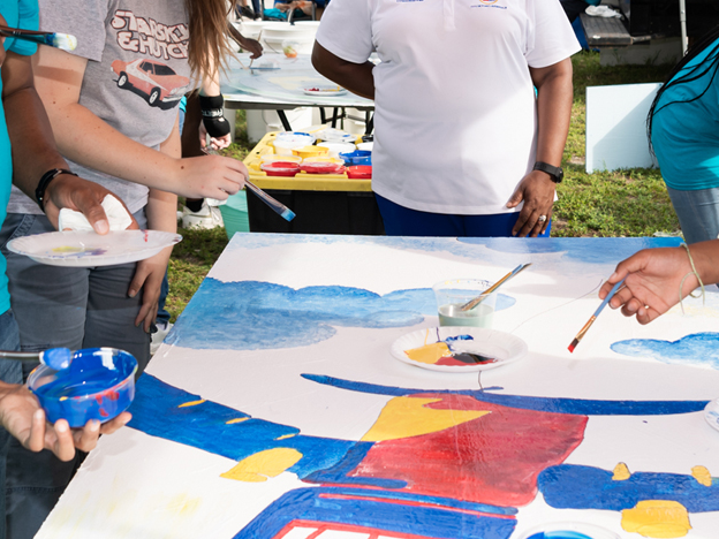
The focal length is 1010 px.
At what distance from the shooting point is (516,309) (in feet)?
7.34

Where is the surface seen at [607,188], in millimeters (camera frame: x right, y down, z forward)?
(1565, -518, 6378)

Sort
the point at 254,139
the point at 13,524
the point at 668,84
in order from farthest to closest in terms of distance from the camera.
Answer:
the point at 254,139 > the point at 668,84 > the point at 13,524

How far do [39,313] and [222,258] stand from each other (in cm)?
52

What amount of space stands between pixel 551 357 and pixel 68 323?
3.59 ft

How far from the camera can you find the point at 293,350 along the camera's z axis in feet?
6.59

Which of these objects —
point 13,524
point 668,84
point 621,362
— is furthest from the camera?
point 668,84

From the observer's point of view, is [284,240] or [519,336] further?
[284,240]

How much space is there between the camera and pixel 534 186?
3.02m

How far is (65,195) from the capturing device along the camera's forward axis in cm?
201

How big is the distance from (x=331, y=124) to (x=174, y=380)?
4843 mm

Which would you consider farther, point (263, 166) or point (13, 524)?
point (263, 166)

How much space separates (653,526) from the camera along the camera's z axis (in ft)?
4.49

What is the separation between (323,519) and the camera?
138 cm

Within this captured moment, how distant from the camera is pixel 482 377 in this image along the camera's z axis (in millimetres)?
1871

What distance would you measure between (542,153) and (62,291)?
1.54 metres

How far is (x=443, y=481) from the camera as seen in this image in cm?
149

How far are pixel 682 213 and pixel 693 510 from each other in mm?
2108

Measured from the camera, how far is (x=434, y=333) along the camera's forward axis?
203 centimetres

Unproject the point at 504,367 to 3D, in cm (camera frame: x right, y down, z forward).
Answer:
(27, 18, 191)

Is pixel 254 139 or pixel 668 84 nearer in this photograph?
pixel 668 84

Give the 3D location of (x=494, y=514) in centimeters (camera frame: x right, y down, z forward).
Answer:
(18, 33, 141)

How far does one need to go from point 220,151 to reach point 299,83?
0.78m
